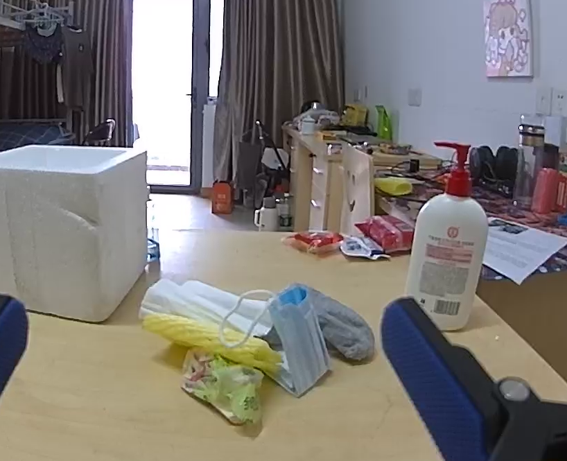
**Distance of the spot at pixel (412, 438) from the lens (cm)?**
29cm

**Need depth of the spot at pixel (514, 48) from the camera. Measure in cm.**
121cm

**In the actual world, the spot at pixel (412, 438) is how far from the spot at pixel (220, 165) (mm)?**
3640mm

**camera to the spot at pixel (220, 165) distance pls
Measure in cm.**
379cm

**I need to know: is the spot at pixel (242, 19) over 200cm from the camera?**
Yes

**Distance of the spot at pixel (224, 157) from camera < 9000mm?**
Yes

